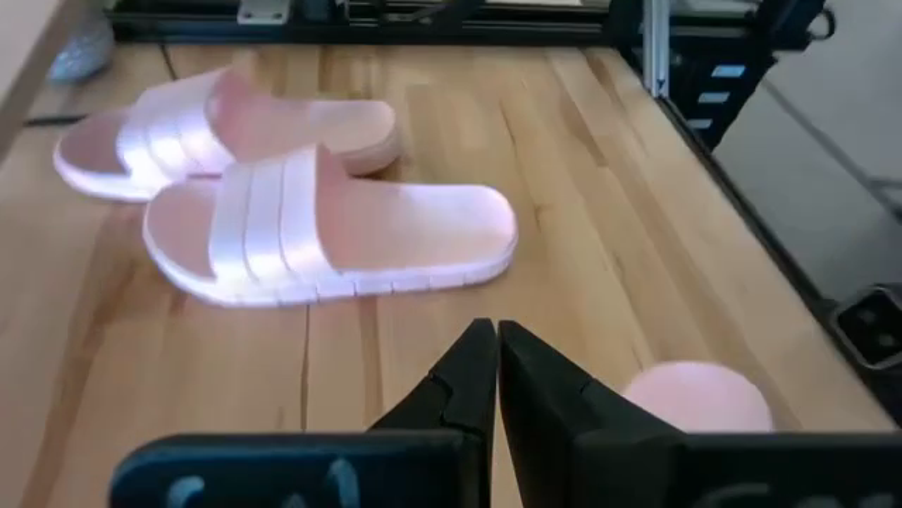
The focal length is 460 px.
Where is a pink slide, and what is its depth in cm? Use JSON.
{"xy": [202, 124], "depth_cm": 31.1}
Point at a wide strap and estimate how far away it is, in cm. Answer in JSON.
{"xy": [171, 147], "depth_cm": 31.5}
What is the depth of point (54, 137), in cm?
37.8
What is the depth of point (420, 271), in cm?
30.2
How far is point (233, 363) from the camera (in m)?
0.27
